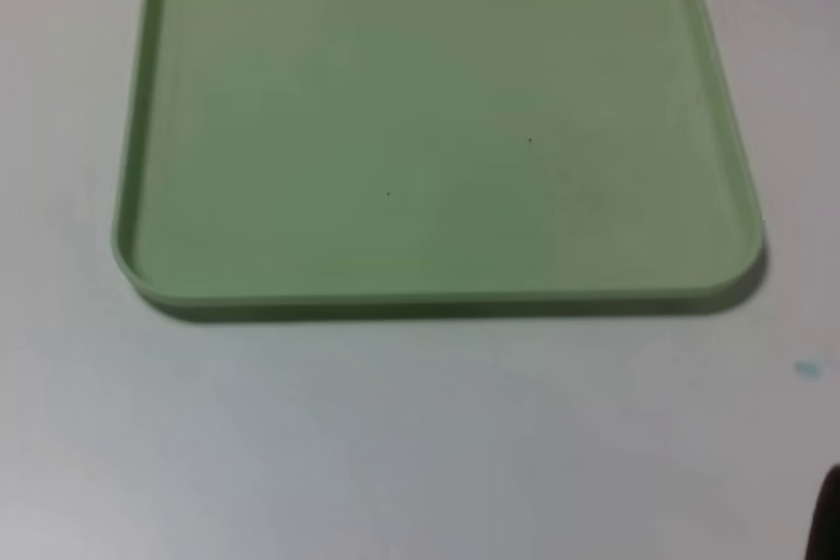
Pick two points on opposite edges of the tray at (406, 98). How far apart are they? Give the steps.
Actual span ≈ 25.9 cm
Opposite edges: (132, 102), (729, 102)
Apparent span = 729 - 132 = 597 px
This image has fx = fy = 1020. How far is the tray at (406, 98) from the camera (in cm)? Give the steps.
Depth = focal length * actual span / apparent span = 1020 * 25.9 / 597 = 44.3 cm
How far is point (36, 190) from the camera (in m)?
0.44
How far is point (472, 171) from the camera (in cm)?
43.8
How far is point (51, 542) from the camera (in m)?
0.36
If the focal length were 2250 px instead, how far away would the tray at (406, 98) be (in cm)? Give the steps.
Depth = focal length * actual span / apparent span = 2250 * 25.9 / 597 = 97.6 cm
